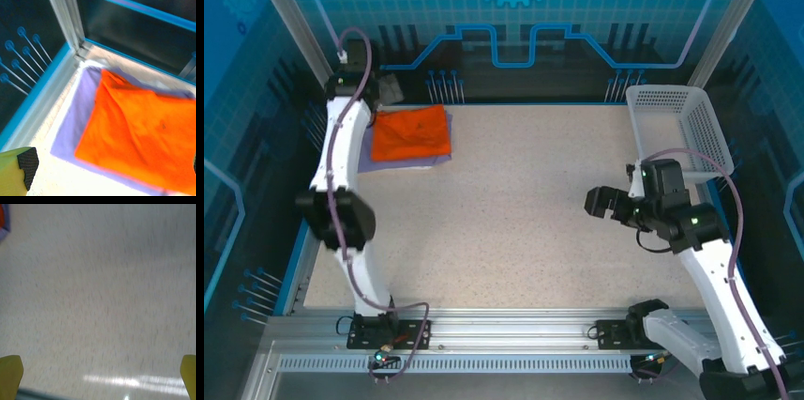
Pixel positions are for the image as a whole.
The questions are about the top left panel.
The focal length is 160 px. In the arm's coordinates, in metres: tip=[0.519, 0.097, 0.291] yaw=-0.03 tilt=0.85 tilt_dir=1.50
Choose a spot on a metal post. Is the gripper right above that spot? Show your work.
Metal post: at (69, 22)
Going straight down, the gripper lands at: (110, 159)
Gap right in the image ≈ -0.107 m
Gap up in the image ≈ 0.326 m
Image right, in the arm's axes = (cos(yaw), sin(yaw)) = (cos(-0.03), sin(-0.03)) = (1.000, -0.030)
Image up, in the arm's axes = (-sin(yaw), cos(yaw)) = (0.030, 1.000)
Move = gap right × image right + gap up × image up = -0.107 × (1.000, -0.030) + 0.326 × (0.030, 1.000) = (-0.097, 0.329) m
Goal = tip + move = (0.519, 0.097) + (-0.097, 0.329) = (0.422, 0.426) m
Length of the move = √((-0.097)² + 0.329²) = 0.343 m
Lined up (within 0.02 m)? 0.343 ≥ 0.02, so no
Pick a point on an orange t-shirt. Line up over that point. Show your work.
Orange t-shirt: at (144, 131)
Going straight down, the gripper lands at: (110, 159)
Gap right in the image ≈ 0.067 m
Gap up in the image ≈ 0.052 m
Image right, in the arm's axes = (cos(yaw), sin(yaw)) = (cos(-0.03), sin(-0.03)) = (1.000, -0.030)
Image up, in the arm's axes = (-sin(yaw), cos(yaw)) = (0.030, 1.000)
Move = gap right × image right + gap up × image up = 0.067 × (1.000, -0.030) + 0.052 × (0.030, 1.000) = (0.069, 0.050) m
Goal = tip + move = (0.519, 0.097) + (0.069, 0.050) = (0.588, 0.147) m
Length of the move = √(0.069² + 0.050²) = 0.085 m
Lined up before moving (within 0.02 m)? 0.085 ≥ 0.02, so no
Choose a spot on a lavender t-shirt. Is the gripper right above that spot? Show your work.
Lavender t-shirt: at (81, 108)
Going straight down, the gripper lands at: (110, 159)
Gap right in the image ≈ -0.064 m
Gap up in the image ≈ 0.107 m
Image right, in the arm's axes = (cos(yaw), sin(yaw)) = (cos(-0.03), sin(-0.03)) = (1.000, -0.030)
Image up, in the arm's axes = (-sin(yaw), cos(yaw)) = (0.030, 1.000)
Move = gap right × image right + gap up × image up = -0.064 × (1.000, -0.030) + 0.107 × (0.030, 1.000) = (-0.061, 0.109) m
Goal = tip + move = (0.519, 0.097) + (-0.061, 0.109) = (0.458, 0.206) m
Length of the move = √((-0.061)² + 0.109²) = 0.125 m
Lined up (within 0.02 m)? 0.125 ≥ 0.02, so no
